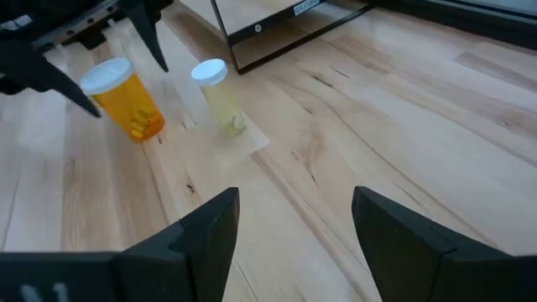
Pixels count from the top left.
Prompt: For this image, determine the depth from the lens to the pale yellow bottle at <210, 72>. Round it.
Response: Estimated at 20 cm.

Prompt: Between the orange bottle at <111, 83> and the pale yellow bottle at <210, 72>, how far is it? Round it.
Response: 9 cm or so.

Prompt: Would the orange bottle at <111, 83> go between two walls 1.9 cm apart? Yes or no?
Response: no

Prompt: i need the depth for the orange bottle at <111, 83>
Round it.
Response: I'd say 22 cm.

